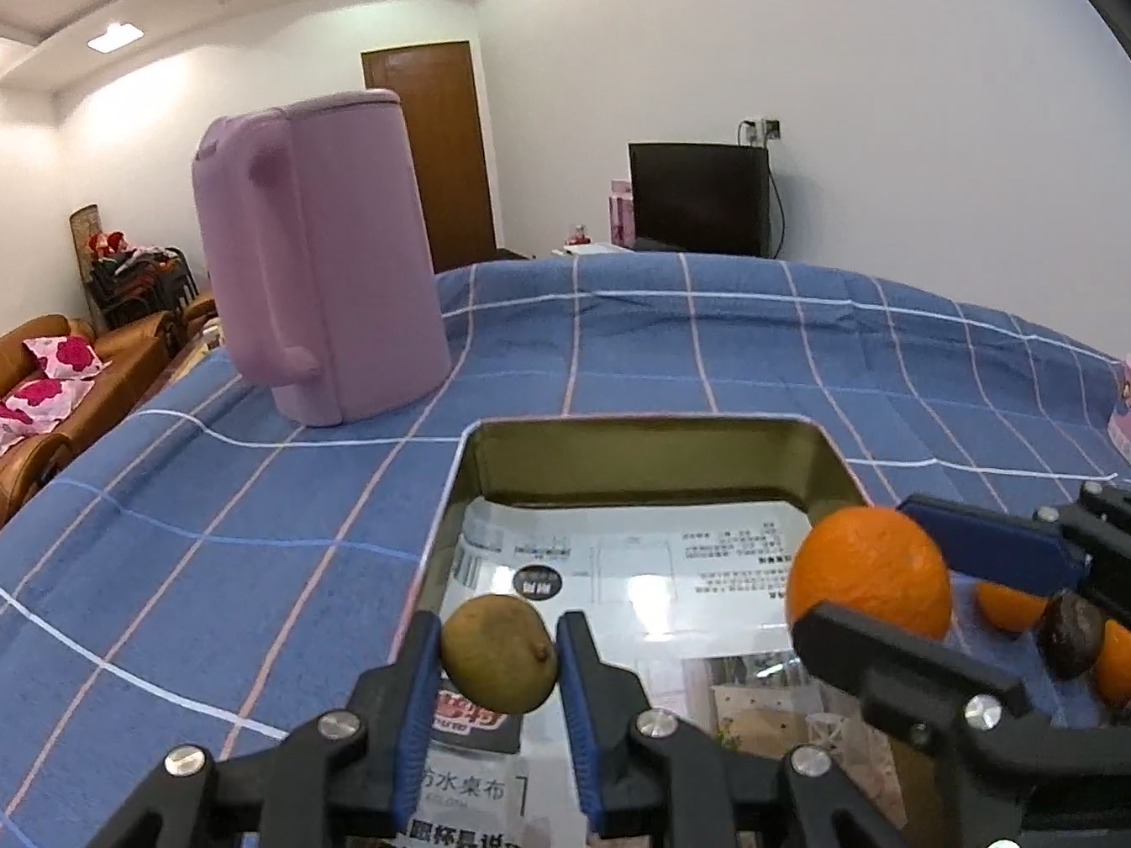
Between the round orange fruit at (873, 561) and the image centre, which has the larger pixel x-coordinate, the centre or the object? -> the object
To start with the leftmost of the two items in the image, which should the arm pick up, the brownish-green fruit at (500, 656) or the round orange fruit at (873, 561)? -> the brownish-green fruit
Right or left: which direction should I push the blue checked cloth at (206, 584) to widen its gap from the photo's centre line? -> left
Which side of the image centre has room free of the blue checked cloth at (206, 584), right or left? -> right
